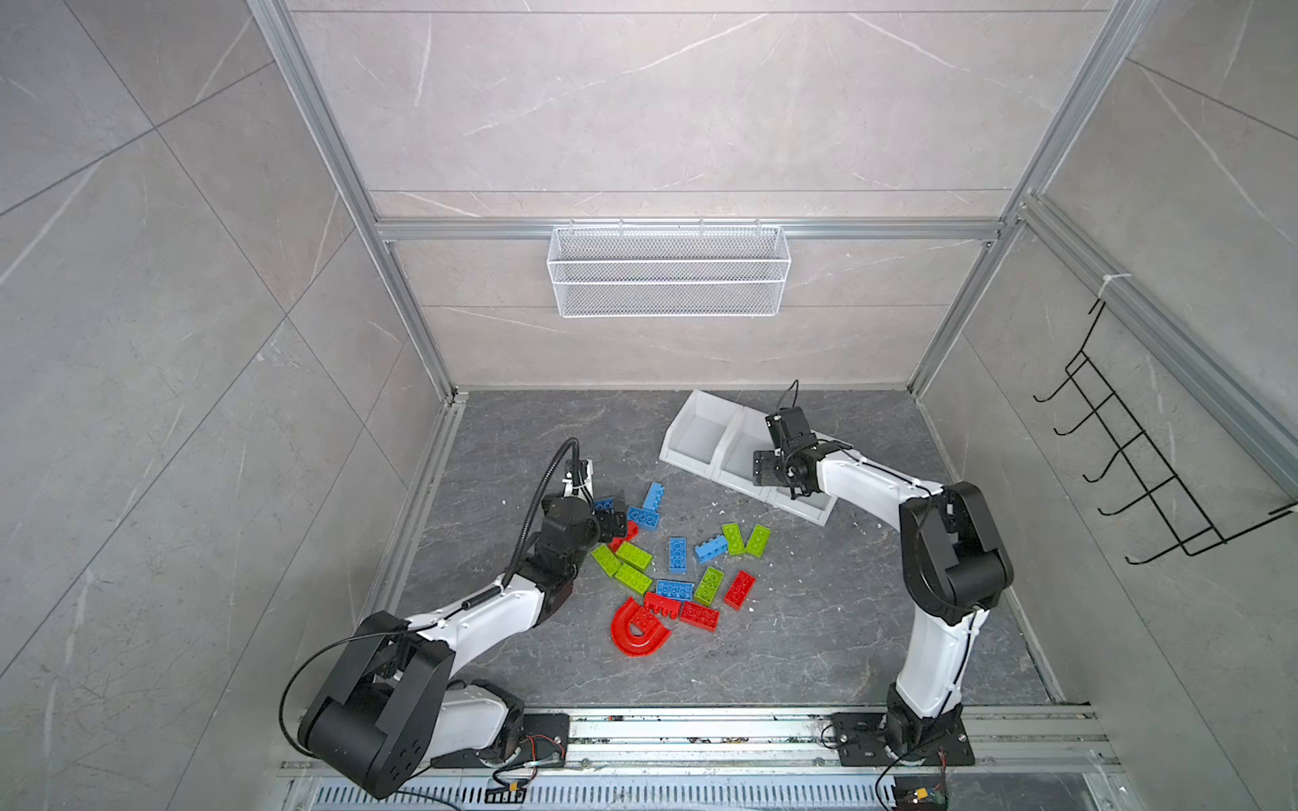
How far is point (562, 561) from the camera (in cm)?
67.3
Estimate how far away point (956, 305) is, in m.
1.073
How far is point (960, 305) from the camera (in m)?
1.064
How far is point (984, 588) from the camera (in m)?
0.523
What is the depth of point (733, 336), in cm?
115.8
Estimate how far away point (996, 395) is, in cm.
99.9
